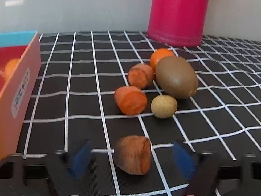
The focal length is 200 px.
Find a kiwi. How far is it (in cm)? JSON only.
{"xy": [176, 77], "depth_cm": 22.6}
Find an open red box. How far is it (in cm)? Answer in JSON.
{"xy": [0, 108], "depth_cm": 12.1}
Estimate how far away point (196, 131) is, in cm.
20.0
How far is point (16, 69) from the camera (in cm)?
16.3
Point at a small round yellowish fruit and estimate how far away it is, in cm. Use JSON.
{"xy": [163, 107], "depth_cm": 19.9}
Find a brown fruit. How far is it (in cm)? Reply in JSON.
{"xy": [133, 158], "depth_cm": 13.6}
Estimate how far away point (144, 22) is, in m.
0.494
